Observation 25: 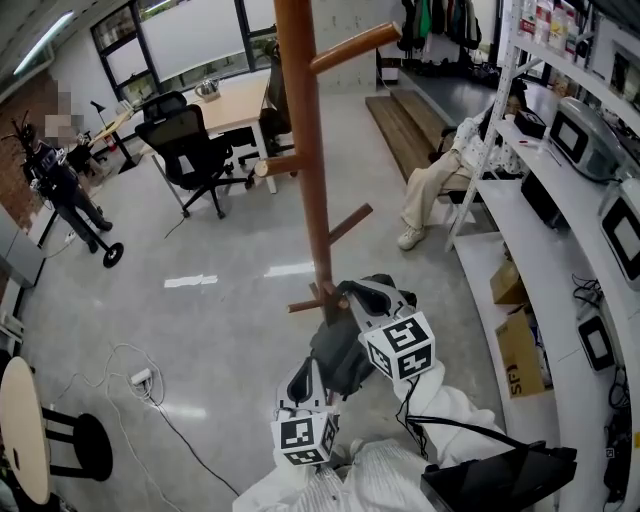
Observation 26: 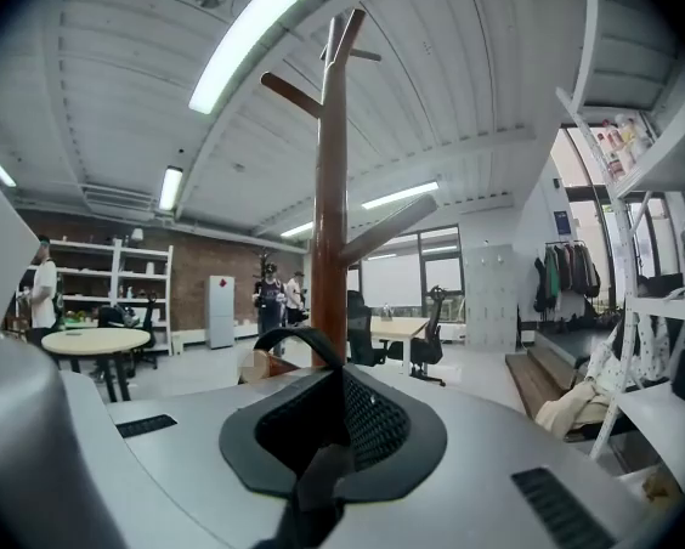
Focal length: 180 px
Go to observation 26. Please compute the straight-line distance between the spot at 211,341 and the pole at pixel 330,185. 4.30 m.
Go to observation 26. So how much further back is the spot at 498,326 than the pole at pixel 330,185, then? 2.30 m.
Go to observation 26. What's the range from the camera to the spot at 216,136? 1.37 m.
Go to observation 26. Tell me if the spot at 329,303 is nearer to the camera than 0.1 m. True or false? False.
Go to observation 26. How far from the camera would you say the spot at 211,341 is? 3.17 m.
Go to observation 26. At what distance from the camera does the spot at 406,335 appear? 1.52 m.
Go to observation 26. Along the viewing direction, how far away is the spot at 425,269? 3.96 m.
